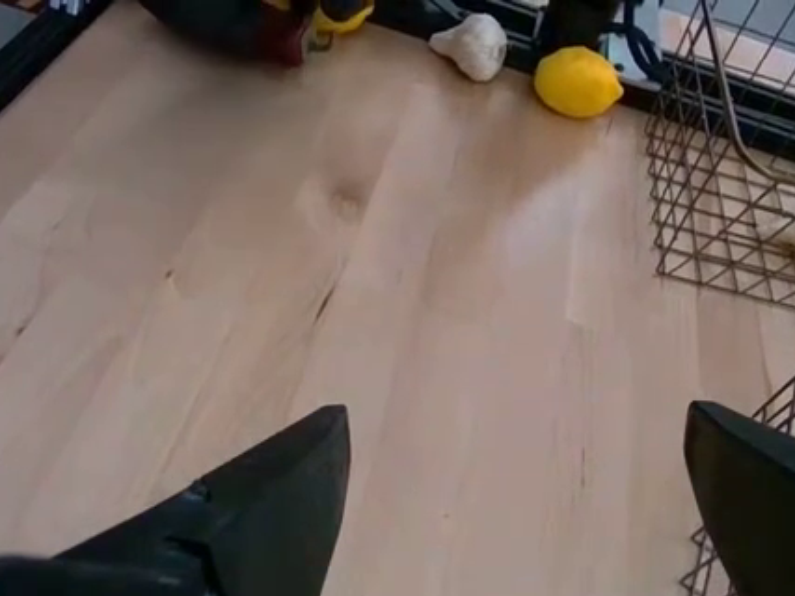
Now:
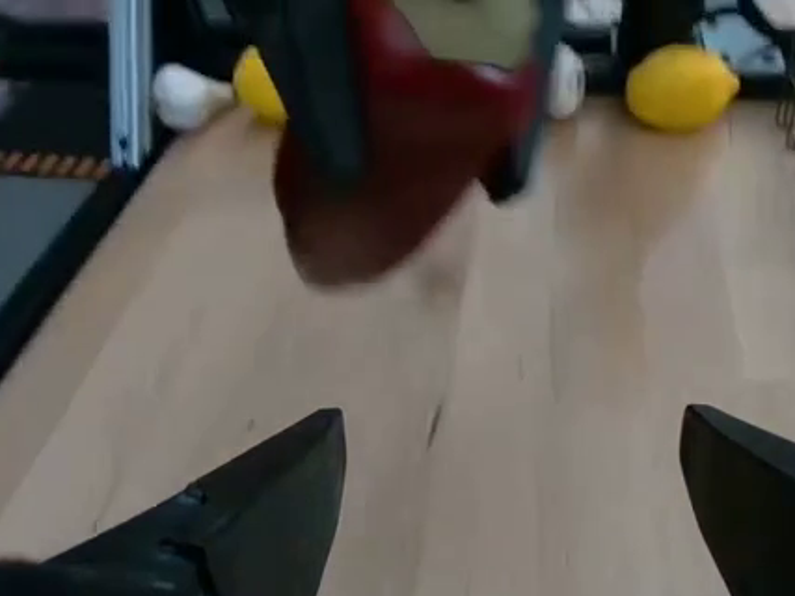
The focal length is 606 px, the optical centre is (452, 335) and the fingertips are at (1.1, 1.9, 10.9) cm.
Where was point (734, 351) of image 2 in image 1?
[563, 297]
